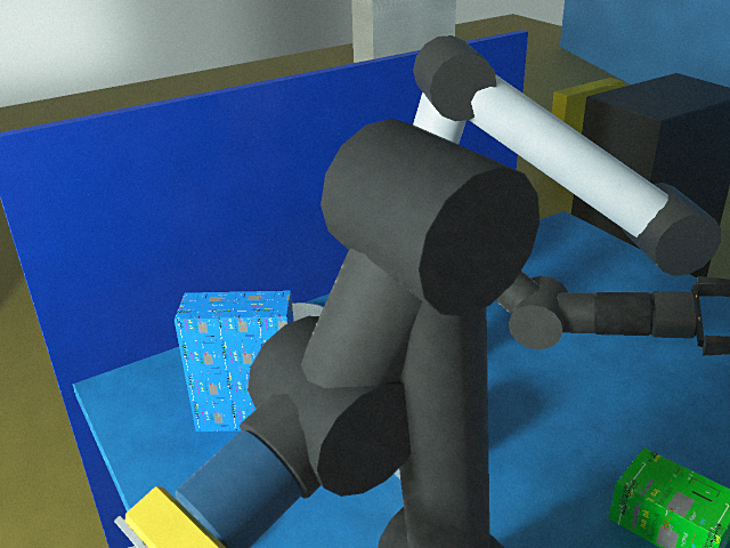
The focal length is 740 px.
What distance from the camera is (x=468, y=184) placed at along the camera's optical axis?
0.45 meters

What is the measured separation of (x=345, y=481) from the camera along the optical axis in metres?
0.58

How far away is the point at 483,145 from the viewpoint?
1677 mm

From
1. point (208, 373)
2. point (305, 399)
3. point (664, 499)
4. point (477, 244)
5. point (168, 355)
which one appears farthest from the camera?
point (168, 355)

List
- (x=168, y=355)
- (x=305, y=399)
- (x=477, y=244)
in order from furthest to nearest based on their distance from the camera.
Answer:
(x=168, y=355) > (x=305, y=399) > (x=477, y=244)

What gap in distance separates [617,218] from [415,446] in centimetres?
64.4

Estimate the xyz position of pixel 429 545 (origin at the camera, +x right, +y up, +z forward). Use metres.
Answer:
(0.059, -0.246, 0.671)

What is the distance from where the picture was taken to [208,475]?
54.8cm

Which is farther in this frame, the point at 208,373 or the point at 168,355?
the point at 168,355

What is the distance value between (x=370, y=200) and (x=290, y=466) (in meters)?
0.21

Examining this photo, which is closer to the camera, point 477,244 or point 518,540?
point 477,244

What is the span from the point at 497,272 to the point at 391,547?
373mm

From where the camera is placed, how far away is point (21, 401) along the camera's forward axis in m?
2.29

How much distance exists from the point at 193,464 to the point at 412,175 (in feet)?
2.29

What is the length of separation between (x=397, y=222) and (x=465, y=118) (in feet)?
2.27

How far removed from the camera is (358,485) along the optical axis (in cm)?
59.0

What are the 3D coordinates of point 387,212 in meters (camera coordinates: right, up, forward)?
(0.014, 0.039, 0.470)

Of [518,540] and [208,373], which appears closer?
[518,540]

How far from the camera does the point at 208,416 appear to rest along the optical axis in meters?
1.06

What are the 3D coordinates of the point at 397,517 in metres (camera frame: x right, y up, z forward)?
(0.033, -0.247, 0.750)

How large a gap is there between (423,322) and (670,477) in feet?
1.77

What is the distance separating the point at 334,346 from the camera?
54.7 cm

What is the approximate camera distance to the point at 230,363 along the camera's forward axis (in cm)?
101.3
